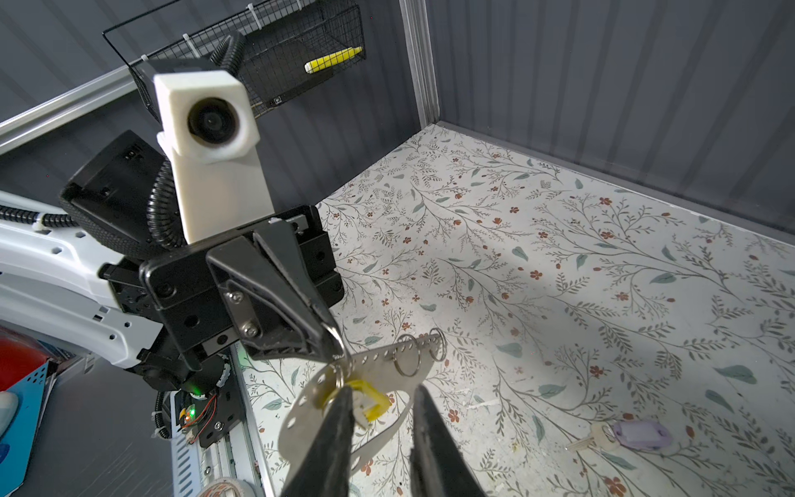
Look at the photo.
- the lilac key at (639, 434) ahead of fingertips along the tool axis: 4.7 inches
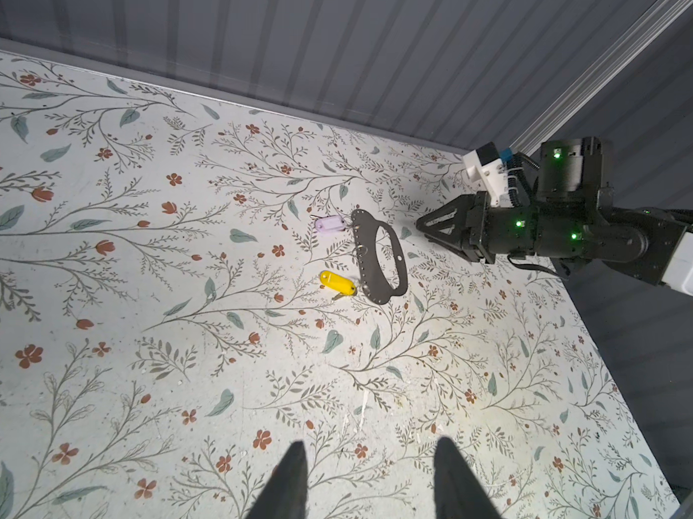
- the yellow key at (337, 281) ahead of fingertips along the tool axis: 12.7 inches
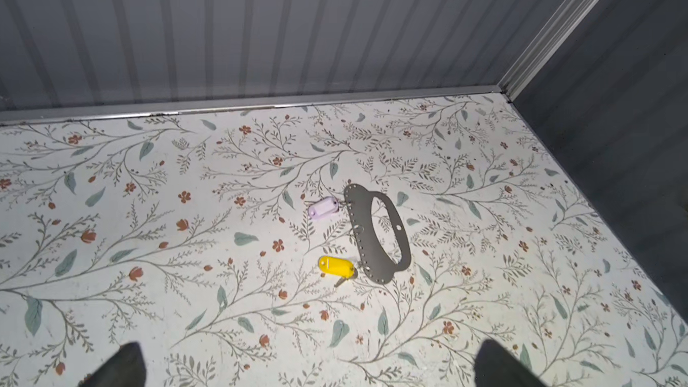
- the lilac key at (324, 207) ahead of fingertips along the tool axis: 14.0 inches
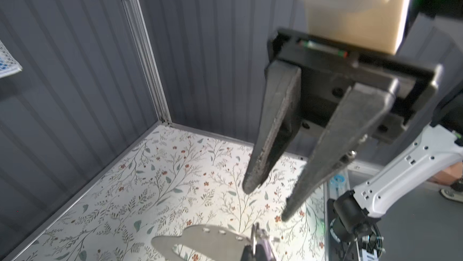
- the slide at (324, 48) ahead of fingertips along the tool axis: 2.5 inches
